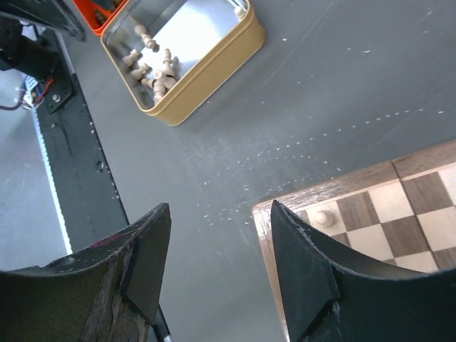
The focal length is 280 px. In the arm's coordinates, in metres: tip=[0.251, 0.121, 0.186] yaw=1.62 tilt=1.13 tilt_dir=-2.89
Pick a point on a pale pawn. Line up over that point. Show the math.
Pale pawn: pixel (324, 218)
Going straight down, the gripper lands at: (286, 223)
Gap right in the picture: about 0.042 m
Gap up in the picture: about 0.003 m
Picture right, in the arm's axes = (cos(yaw), sin(yaw)) = (cos(1.62), sin(1.62)) = (-0.049, 0.999)
Picture up, in the arm's axes = (-sin(yaw), cos(yaw)) = (-0.999, -0.049)
Move = gap right * picture right + gap up * picture up = 0.042 * (-0.049, 0.999) + 0.003 * (-0.999, -0.049) = (-0.005, 0.042) m
New position = tip + move = (0.251, 0.121) + (-0.005, 0.042) = (0.246, 0.163) m
Length of the move = sqrt((-0.005)^2 + 0.042^2) = 0.042 m
Lined up before the move (within 0.02 m)? 0.042 >= 0.02, so no
